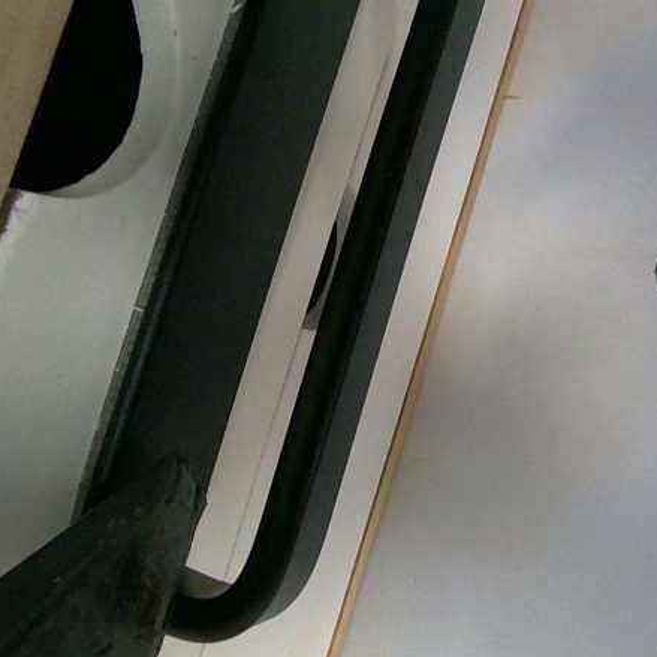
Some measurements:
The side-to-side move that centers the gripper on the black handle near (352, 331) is 0.6 inches left.
